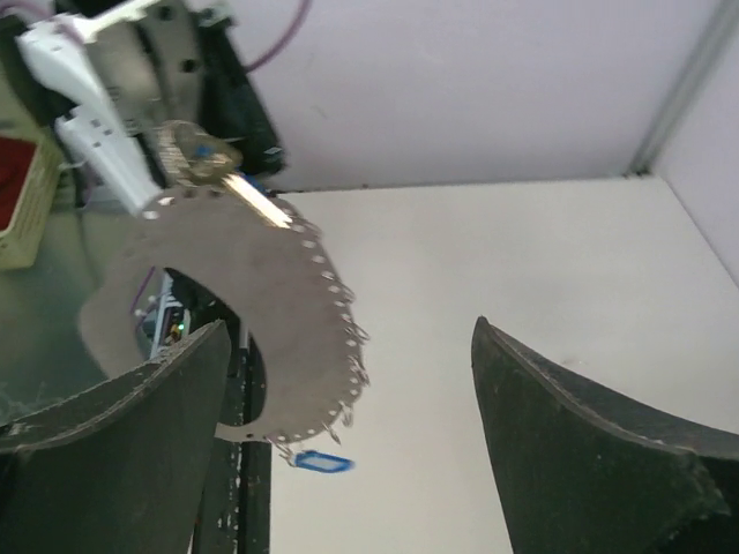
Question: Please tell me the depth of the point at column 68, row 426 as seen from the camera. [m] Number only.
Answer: 0.074

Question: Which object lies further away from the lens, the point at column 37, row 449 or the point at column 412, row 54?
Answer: point at column 412, row 54

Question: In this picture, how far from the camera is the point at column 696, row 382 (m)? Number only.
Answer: 0.670

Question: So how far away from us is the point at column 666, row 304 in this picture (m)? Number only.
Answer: 0.747

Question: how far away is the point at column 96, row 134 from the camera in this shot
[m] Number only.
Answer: 0.519

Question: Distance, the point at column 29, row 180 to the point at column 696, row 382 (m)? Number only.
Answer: 1.007

